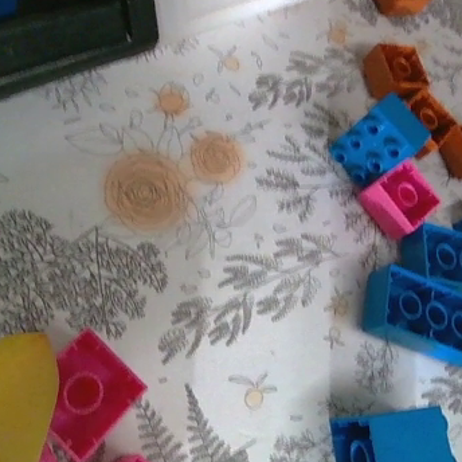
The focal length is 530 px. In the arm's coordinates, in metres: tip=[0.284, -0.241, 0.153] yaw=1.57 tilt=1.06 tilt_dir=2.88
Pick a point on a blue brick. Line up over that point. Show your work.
Blue brick: at (396, 451)
Going straight down, the gripper lands at: (126, 422)
Gap right in the image ~ 0.103 m
Gap up in the image ~ -0.010 m
Image right, in the arm's axes = (cos(yaw), sin(yaw)) = (cos(1.57), sin(1.57)) = (0.001, 1.000)
Image up, in the arm's axes = (-sin(yaw), cos(yaw)) = (-1.000, 0.001)
Move = gap right * image right + gap up * image up = 0.103 * (0.001, 1.000) + (-0.010) * (-1.000, 0.001) = (0.010, 0.103) m
New position = tip + move = (0.284, -0.241) + (0.010, 0.103) = (0.294, -0.138) m
Distance to move = sqrt(0.010**2 + 0.103**2) = 0.103 m
Already lined up (within 0.02 m)? 0.103 >= 0.02, so no
